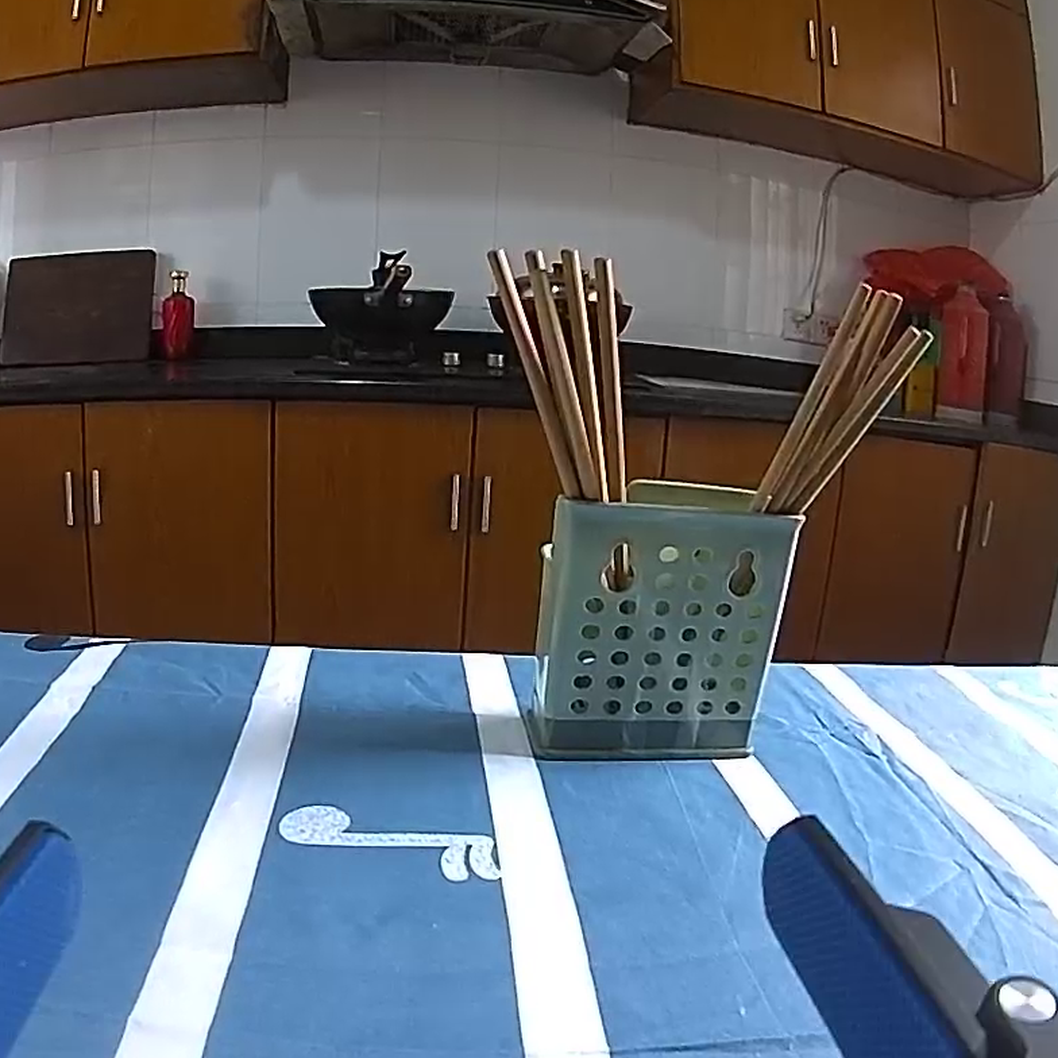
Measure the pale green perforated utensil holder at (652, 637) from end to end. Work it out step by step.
True size ≈ 15.2 cm
Endpoints: (649, 757), (678, 482)
Size in pixels = √((678 - 649)² + (757 - 482)²) = 277 px
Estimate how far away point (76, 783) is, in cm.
37.3
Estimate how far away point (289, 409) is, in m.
1.46
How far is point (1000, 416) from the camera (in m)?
1.71
